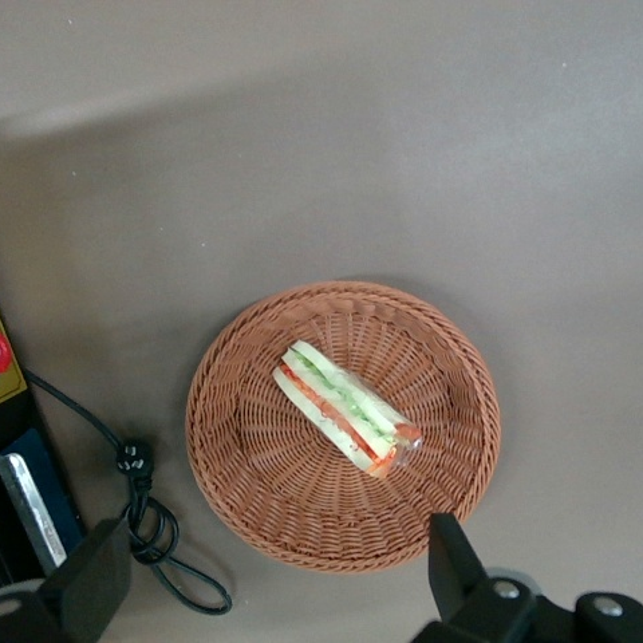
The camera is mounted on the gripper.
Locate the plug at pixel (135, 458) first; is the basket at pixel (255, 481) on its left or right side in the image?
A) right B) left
A)
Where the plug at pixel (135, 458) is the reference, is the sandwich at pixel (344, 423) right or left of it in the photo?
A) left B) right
B)
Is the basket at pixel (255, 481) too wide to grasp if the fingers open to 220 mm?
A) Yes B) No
A)
